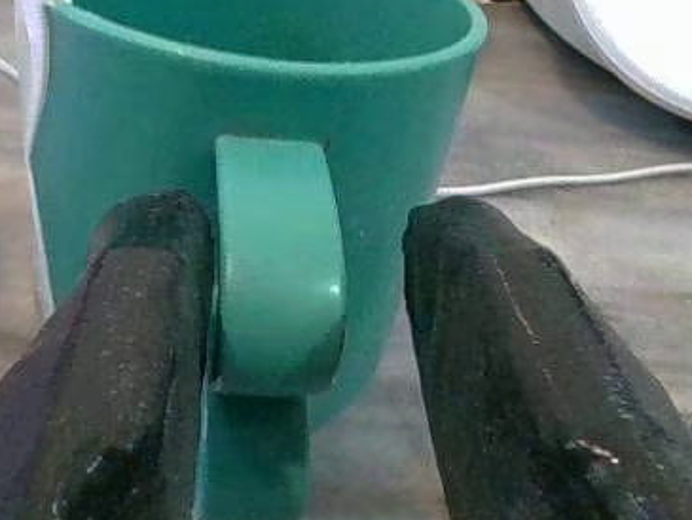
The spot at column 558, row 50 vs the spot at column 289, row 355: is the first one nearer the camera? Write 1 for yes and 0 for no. 0
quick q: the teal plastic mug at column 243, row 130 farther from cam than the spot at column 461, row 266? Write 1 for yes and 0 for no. 1
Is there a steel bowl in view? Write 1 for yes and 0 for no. 0
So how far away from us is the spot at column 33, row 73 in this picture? The range from the camera to the spot at column 33, row 73 is 129 mm.
